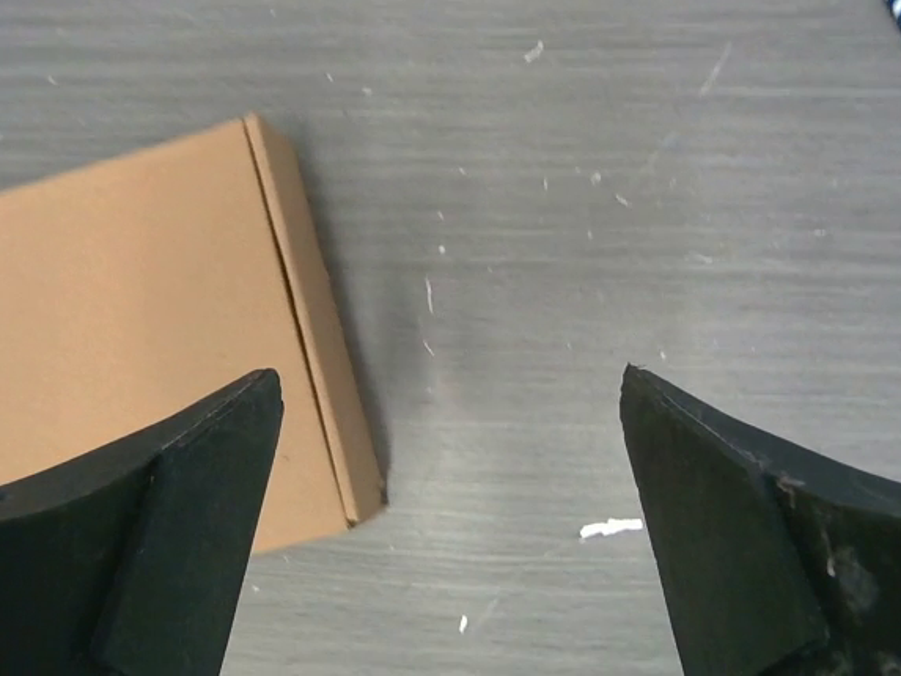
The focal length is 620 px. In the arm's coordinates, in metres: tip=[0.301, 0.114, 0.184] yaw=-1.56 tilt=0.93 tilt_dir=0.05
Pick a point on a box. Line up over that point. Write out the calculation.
Box: pixel (128, 283)
Spot straight below the gripper: (469, 357)
Gap right in the image ≈ -0.145 m
Gap up in the image ≈ 0.034 m
Image right, in the arm's axes = (cos(yaw), sin(yaw)) = (cos(-1.56), sin(-1.56)) = (0.011, -1.000)
Image up, in the arm's axes = (-sin(yaw), cos(yaw)) = (1.000, 0.011)
Move = gap right × image right + gap up × image up = -0.145 × (0.011, -1.000) + 0.034 × (1.000, 0.011) = (0.032, 0.145) m
Target = tip + move = (0.301, 0.114) + (0.032, 0.145) = (0.333, 0.259) m
Length of the move = √(0.032² + 0.145²) = 0.148 m
Lined up before moving (within 0.02 m)? 0.148 ≥ 0.02, so no
